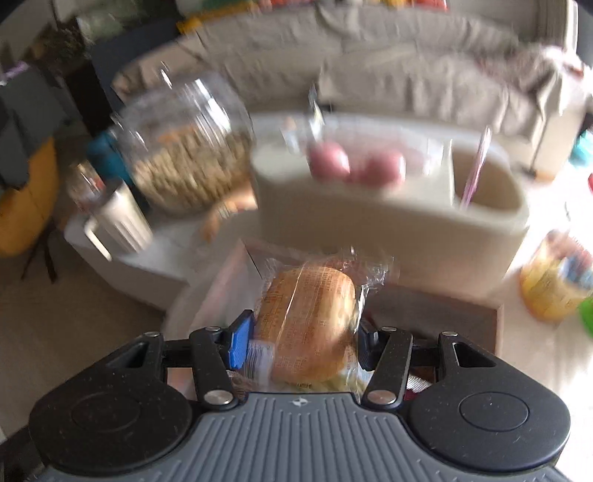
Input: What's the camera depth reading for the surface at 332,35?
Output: The depth is 1.314 m.
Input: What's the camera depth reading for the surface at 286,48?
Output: The depth is 1.322 m.
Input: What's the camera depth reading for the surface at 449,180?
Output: The depth is 0.181 m.
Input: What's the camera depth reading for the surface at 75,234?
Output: The depth is 0.589 m.
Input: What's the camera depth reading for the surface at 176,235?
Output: The depth is 0.508 m.
